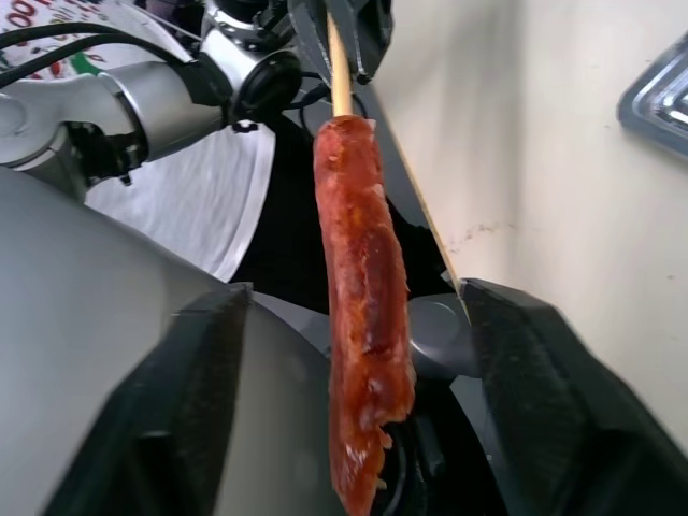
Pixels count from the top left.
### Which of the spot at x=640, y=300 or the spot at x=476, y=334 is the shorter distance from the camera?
the spot at x=476, y=334

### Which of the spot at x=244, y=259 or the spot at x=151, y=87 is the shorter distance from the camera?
the spot at x=151, y=87

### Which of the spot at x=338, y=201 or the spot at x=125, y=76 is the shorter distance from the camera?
the spot at x=338, y=201

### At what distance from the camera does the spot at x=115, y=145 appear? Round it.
28 centimeters

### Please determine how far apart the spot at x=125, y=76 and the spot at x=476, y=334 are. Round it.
30 centimeters

